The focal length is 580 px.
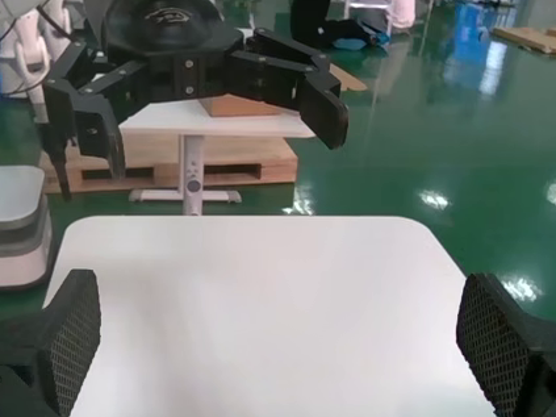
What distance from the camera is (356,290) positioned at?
30.05 inches

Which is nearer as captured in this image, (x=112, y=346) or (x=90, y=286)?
(x=90, y=286)

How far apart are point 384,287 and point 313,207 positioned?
75.01 inches

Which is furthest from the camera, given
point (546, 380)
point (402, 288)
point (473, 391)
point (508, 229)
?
point (508, 229)

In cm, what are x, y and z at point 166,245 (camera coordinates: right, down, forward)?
(-17.0, 5.6, 85.7)

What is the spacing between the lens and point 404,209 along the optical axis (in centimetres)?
265.6

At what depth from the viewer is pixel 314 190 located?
2828 millimetres

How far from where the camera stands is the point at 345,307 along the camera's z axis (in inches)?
28.88

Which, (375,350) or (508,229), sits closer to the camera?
(375,350)

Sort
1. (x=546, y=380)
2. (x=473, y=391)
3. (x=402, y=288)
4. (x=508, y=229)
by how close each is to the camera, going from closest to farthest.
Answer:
(x=546, y=380) → (x=473, y=391) → (x=402, y=288) → (x=508, y=229)

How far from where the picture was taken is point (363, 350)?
663 millimetres

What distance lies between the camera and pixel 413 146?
326.7 centimetres

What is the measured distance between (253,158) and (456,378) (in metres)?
2.29

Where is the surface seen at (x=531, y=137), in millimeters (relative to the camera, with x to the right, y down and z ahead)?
(1445, -399, 3394)

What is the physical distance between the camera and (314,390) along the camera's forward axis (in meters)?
0.61

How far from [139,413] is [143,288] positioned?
8.66 inches

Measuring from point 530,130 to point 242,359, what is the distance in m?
3.26

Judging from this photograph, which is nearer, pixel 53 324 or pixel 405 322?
pixel 53 324

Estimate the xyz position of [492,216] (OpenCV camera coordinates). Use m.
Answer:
(0.951, 0.040, 2.613)

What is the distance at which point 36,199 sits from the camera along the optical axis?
1.99 meters

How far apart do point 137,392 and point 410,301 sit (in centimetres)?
36.1

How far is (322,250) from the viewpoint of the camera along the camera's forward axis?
33.35 inches

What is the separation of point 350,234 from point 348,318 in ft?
0.64
